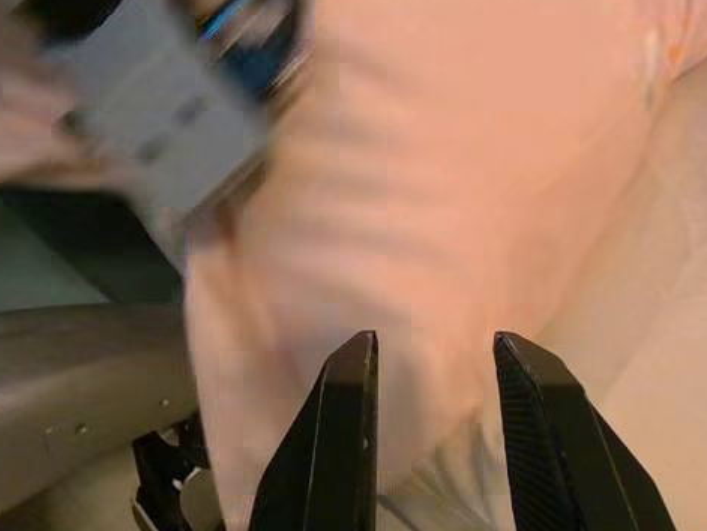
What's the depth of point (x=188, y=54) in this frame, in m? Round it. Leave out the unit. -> 0.16
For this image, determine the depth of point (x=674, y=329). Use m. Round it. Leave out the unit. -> 0.28
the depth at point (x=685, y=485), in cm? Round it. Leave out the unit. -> 25
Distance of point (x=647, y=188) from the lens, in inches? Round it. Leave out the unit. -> 12
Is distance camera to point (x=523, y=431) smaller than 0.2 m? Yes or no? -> yes
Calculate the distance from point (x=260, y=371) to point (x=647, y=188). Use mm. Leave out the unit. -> 232
